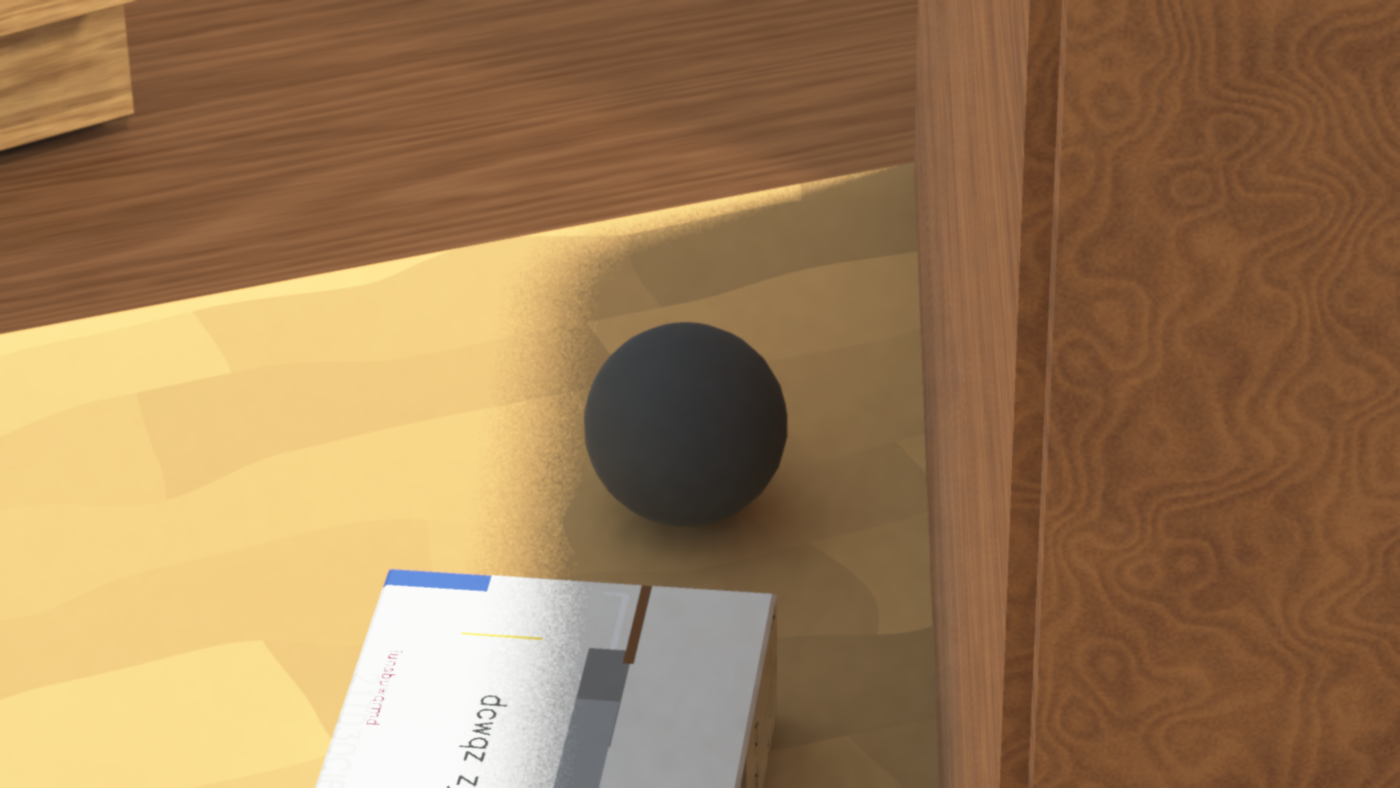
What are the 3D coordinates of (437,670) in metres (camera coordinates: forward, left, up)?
(0.699, 0.046, -0.048)

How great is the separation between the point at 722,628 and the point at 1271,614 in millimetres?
251

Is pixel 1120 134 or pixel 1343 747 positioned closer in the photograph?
pixel 1120 134

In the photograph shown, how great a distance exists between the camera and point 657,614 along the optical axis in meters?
0.712

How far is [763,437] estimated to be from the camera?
0.767 m

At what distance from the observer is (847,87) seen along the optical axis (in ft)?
8.508

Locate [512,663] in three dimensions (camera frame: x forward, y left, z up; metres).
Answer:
(0.700, 0.033, -0.047)

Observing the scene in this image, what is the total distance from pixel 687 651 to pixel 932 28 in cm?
14.6

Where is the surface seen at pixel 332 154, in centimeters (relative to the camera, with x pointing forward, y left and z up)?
(252.4, 23.2, 15.1)

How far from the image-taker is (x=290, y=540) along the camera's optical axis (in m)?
0.782

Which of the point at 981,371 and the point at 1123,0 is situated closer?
the point at 1123,0

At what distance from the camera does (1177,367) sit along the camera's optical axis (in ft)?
1.470

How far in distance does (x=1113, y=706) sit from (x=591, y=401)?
1.015ft

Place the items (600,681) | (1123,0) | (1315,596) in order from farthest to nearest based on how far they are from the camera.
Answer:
(600,681) → (1315,596) → (1123,0)

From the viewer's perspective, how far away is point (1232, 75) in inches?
16.86

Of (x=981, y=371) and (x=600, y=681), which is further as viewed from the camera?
(x=600, y=681)

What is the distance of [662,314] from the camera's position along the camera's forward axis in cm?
85.3

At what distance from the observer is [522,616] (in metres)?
0.712

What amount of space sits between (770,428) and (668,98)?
182.6 cm

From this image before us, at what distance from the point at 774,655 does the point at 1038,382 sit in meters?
0.267

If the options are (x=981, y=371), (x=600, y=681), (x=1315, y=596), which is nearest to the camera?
(x=1315, y=596)

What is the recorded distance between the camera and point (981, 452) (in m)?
0.548
